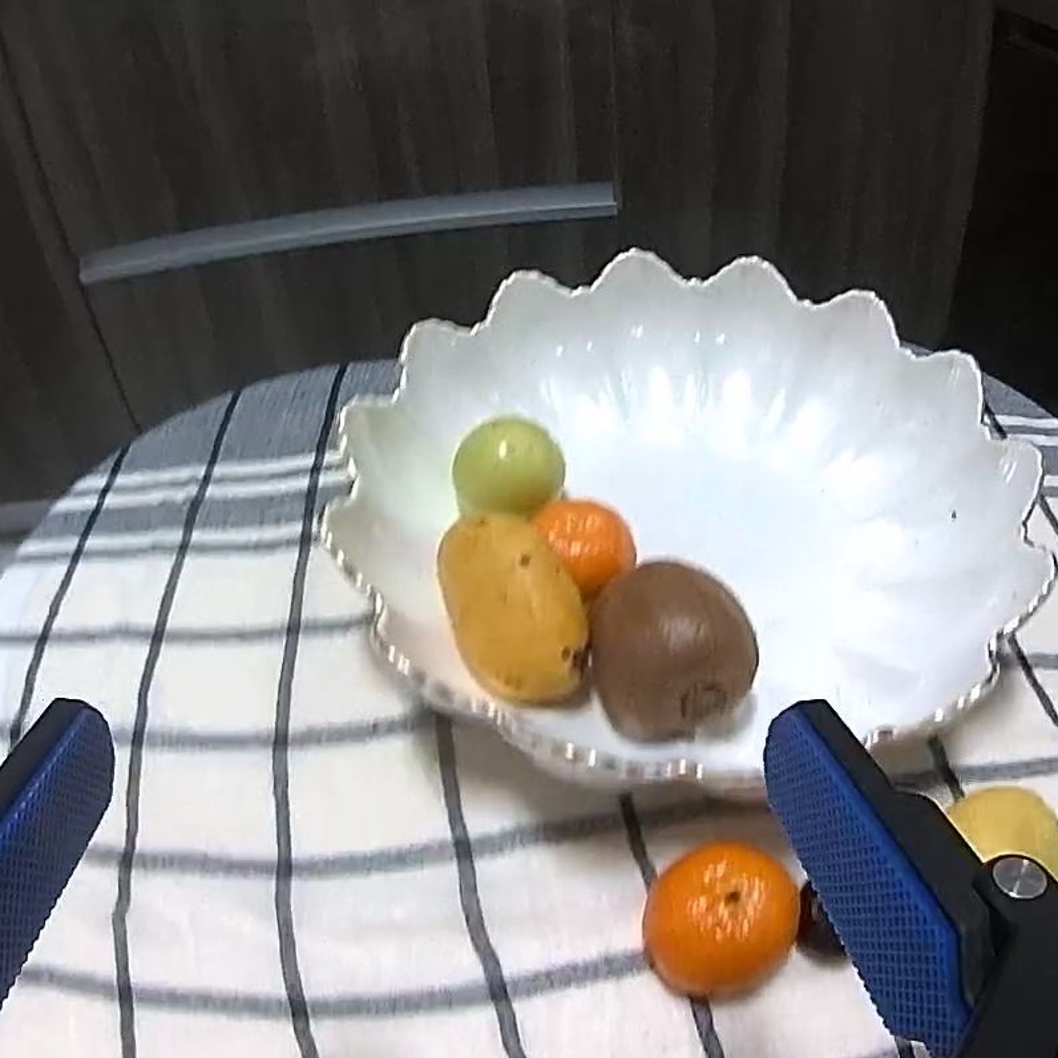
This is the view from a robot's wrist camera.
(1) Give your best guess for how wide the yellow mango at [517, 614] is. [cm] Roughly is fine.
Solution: 5 cm
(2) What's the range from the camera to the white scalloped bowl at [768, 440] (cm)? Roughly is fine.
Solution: 38 cm
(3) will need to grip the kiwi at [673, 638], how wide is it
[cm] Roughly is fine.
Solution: 6 cm
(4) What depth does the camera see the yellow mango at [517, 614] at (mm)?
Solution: 268 mm
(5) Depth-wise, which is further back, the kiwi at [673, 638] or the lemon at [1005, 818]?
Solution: the kiwi
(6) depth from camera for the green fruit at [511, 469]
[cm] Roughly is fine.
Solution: 33 cm
